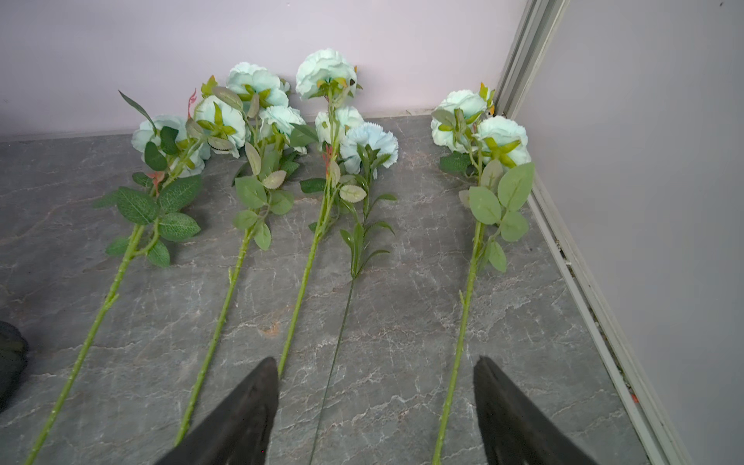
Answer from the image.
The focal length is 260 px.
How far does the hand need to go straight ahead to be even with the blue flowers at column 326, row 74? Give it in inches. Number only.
11.8
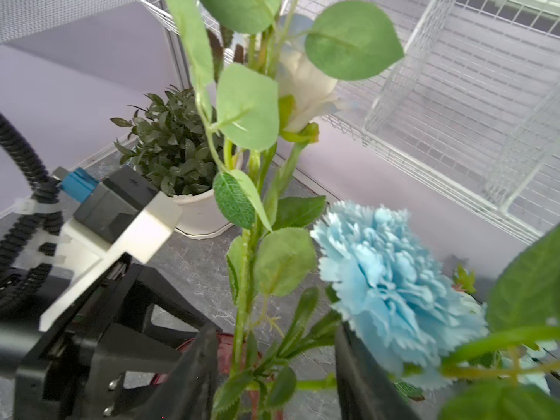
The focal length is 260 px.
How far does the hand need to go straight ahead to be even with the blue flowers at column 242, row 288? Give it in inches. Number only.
2.3
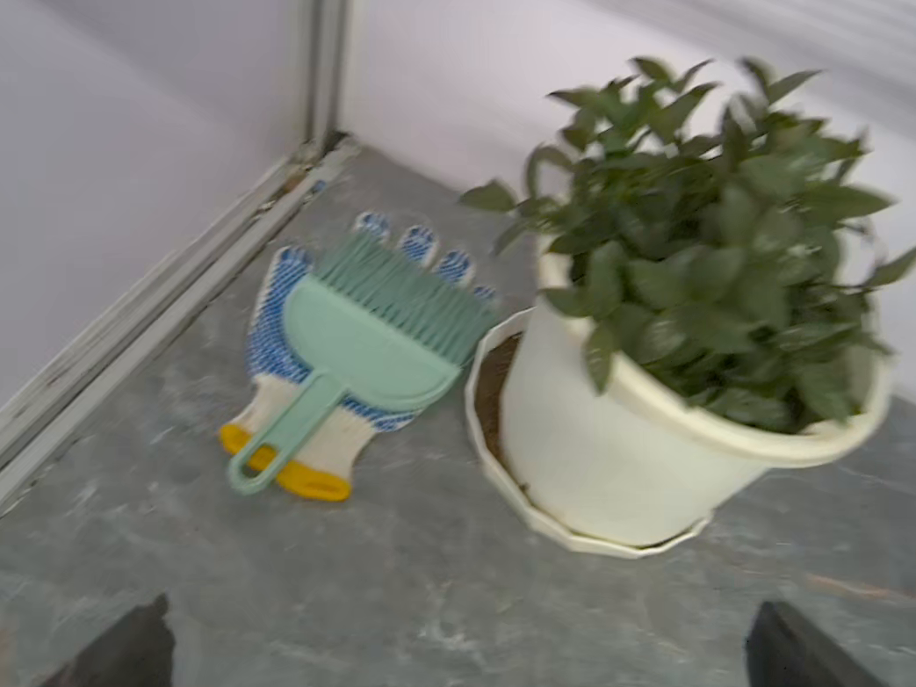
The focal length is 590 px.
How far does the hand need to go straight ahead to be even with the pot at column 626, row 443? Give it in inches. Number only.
5.5
